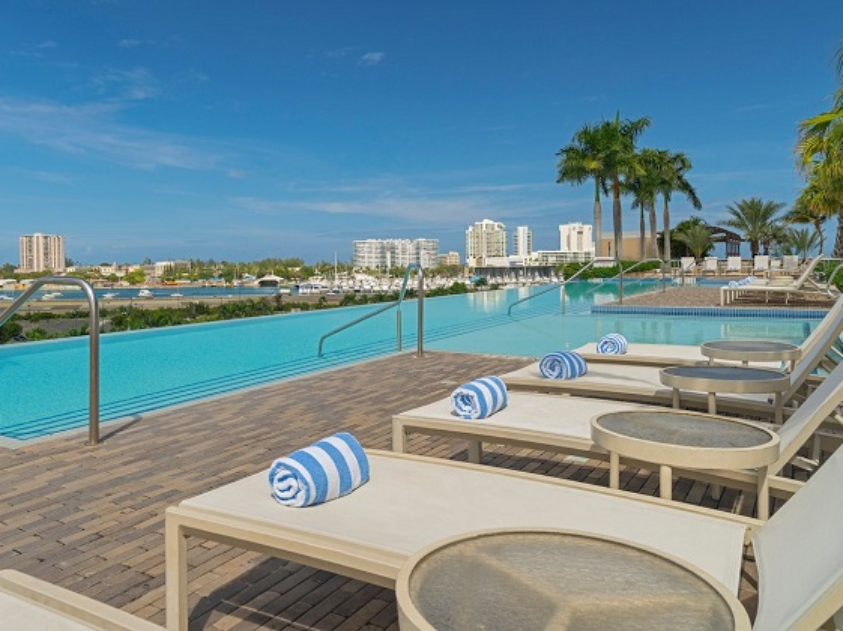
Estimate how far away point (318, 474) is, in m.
2.156
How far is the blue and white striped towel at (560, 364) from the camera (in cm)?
452.3
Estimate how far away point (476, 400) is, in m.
3.404
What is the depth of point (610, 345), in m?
5.527
